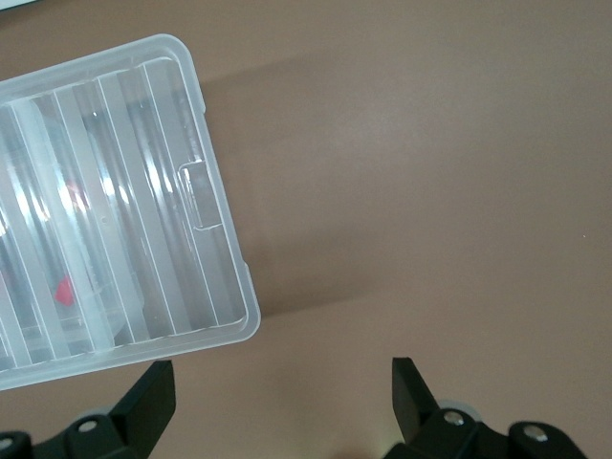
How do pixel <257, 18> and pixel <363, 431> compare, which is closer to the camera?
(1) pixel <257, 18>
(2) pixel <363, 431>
1
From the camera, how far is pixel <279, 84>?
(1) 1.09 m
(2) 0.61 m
2
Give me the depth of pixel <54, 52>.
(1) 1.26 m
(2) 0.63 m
2
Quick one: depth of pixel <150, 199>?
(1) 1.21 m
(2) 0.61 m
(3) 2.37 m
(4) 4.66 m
2
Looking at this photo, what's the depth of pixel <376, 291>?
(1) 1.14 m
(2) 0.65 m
2
